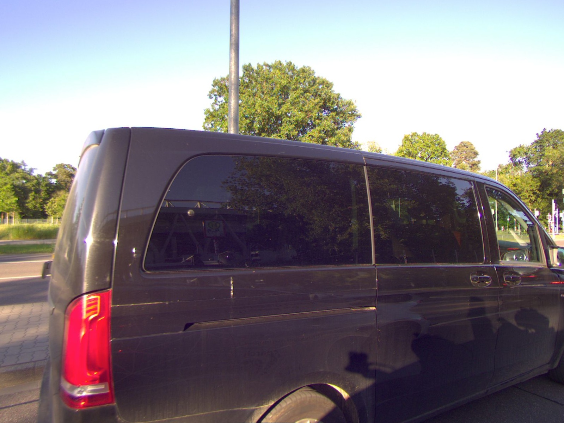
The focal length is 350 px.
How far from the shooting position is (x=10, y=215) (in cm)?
110

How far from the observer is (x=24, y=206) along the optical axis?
3.59 ft

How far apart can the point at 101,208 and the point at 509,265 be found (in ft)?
9.61

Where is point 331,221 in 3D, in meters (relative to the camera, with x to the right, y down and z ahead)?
(0.25, 0.05, 1.76)

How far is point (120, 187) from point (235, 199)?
18.4 inches

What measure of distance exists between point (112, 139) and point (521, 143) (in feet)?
323

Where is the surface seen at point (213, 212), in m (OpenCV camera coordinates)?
(-0.29, 0.00, 1.44)

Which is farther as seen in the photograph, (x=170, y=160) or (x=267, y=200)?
(x=267, y=200)

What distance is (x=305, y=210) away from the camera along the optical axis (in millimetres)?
1692

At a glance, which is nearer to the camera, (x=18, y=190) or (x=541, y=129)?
(x=18, y=190)

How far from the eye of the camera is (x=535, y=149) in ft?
263

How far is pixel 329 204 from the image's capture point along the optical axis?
5.48 ft

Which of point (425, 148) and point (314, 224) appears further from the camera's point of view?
point (425, 148)

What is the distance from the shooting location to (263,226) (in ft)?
5.25

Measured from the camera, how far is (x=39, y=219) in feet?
3.66

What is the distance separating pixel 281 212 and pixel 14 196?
42.3 inches

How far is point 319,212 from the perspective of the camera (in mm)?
1742

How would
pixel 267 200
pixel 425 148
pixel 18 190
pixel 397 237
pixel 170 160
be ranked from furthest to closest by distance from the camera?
1. pixel 425 148
2. pixel 397 237
3. pixel 267 200
4. pixel 170 160
5. pixel 18 190

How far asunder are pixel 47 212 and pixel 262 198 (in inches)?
33.7

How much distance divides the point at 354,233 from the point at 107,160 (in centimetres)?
120

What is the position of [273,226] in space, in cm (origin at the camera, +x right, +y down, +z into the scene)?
(-4, 7, 161)

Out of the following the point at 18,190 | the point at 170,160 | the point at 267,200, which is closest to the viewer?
the point at 18,190

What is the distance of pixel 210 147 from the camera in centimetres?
148
